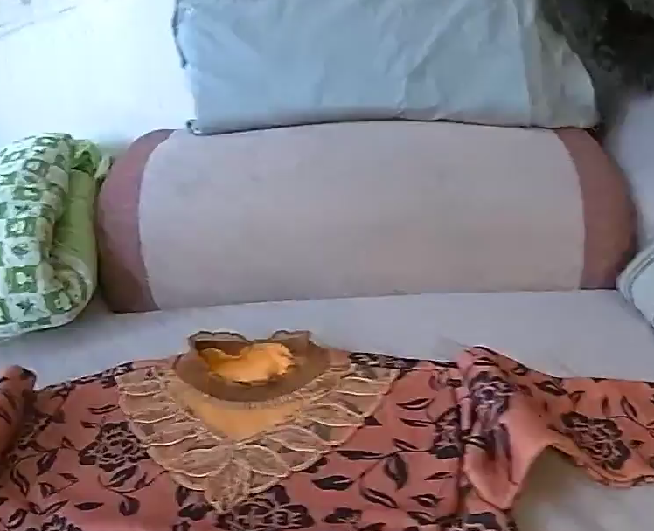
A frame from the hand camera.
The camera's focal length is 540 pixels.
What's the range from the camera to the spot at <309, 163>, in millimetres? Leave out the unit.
717
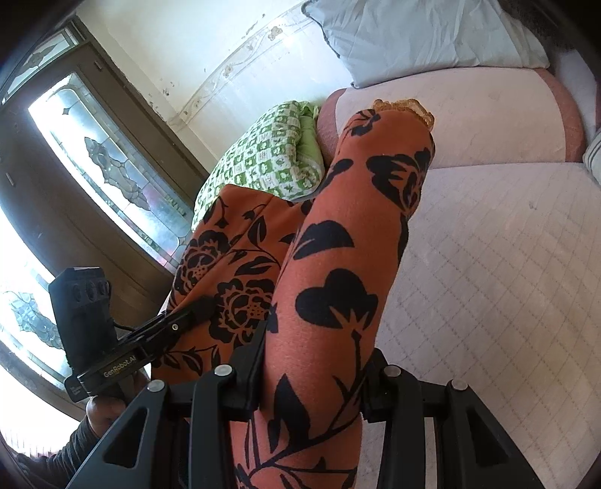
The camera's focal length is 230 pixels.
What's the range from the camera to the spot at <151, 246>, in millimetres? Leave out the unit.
919
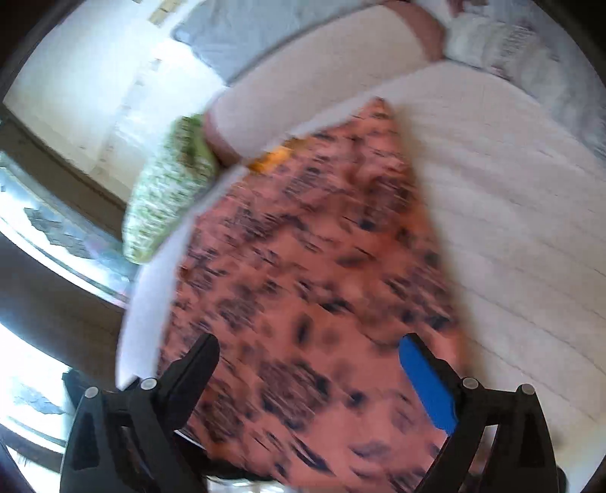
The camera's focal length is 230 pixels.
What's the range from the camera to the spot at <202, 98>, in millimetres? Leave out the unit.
692
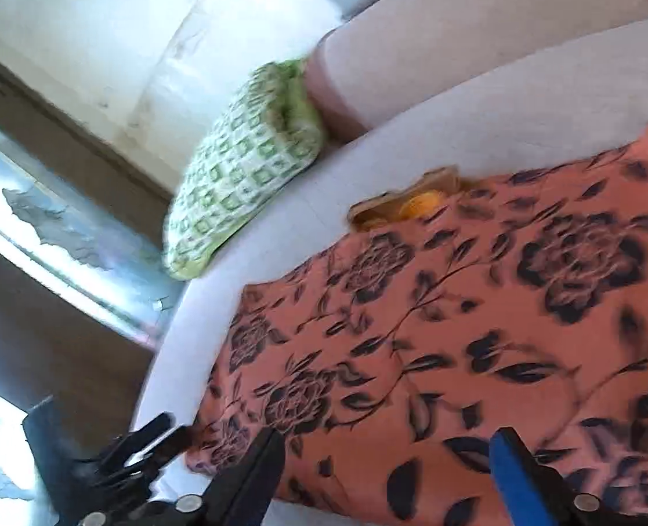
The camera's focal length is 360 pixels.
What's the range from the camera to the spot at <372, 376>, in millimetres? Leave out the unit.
216
